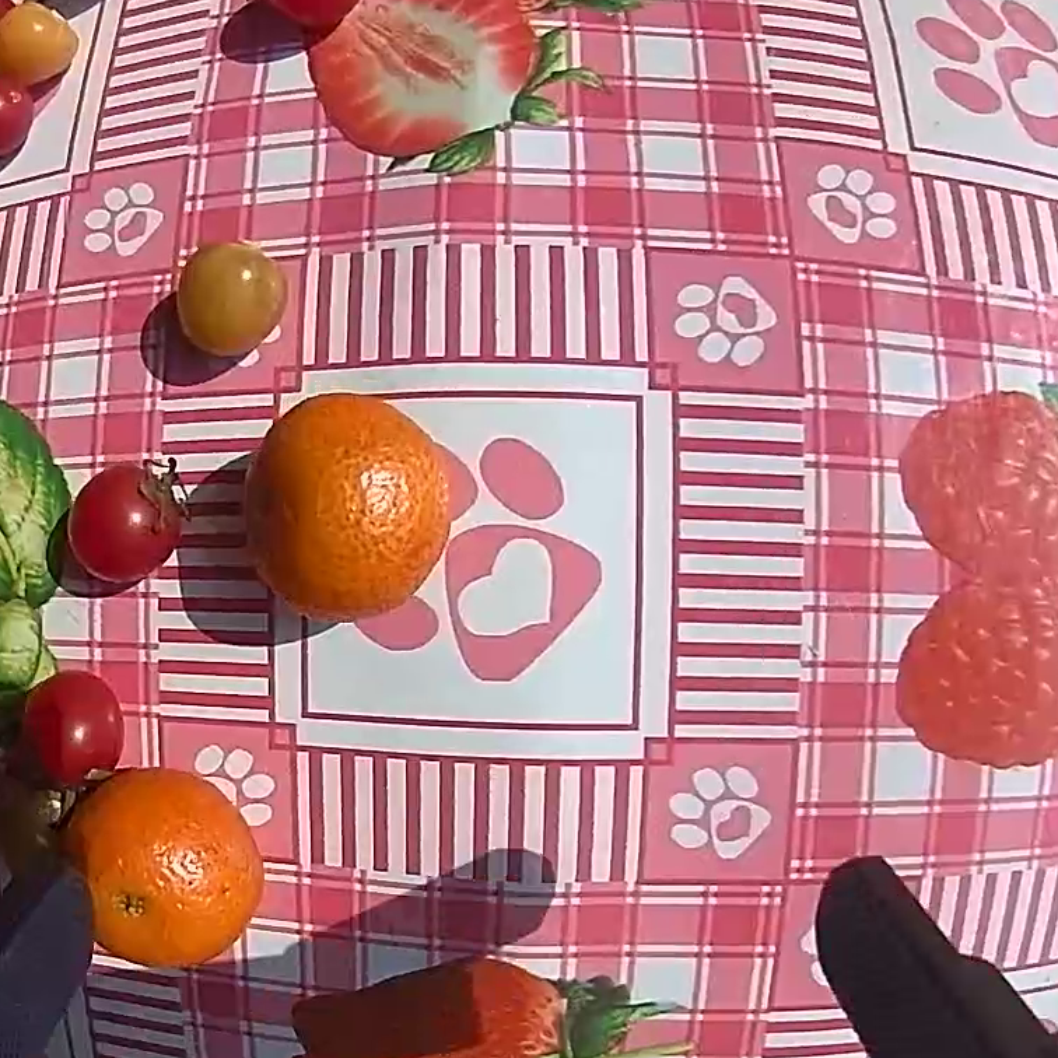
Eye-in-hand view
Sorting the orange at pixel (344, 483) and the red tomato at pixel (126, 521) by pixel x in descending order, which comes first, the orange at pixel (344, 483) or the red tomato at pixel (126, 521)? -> the orange
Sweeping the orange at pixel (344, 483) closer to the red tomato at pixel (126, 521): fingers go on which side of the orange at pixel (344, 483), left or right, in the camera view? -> right
